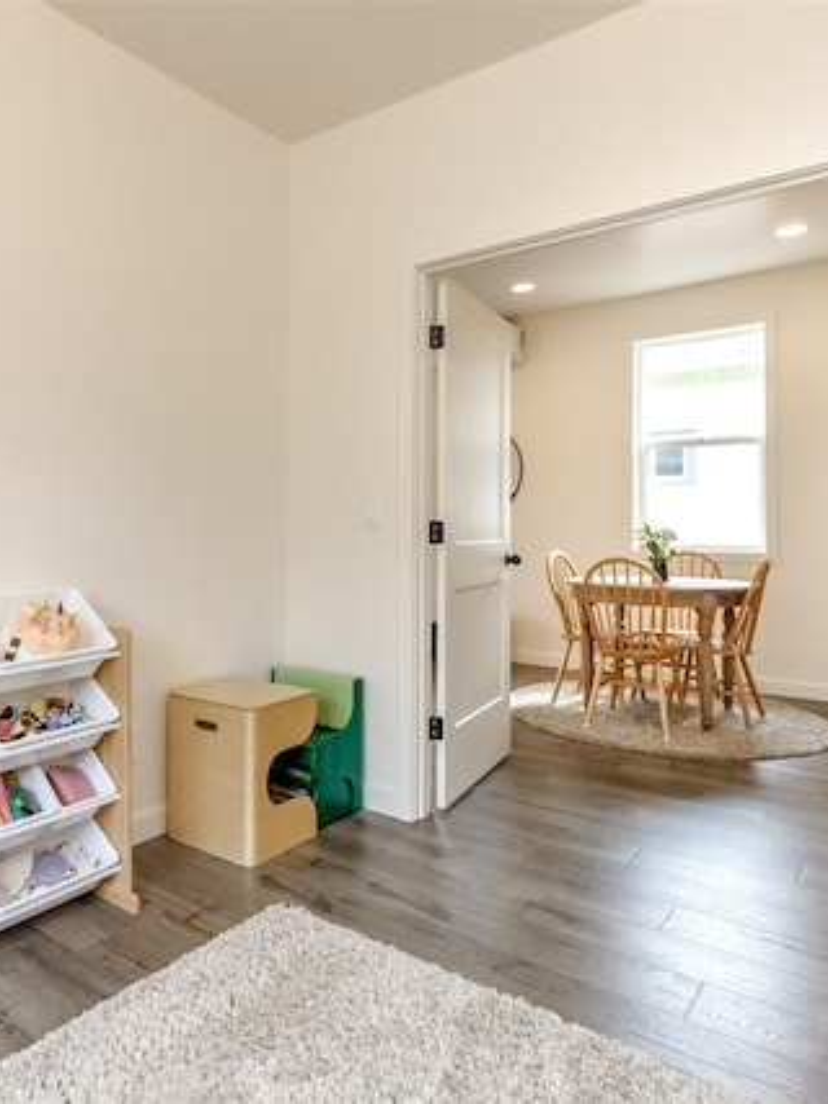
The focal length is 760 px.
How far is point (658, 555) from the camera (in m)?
4.137
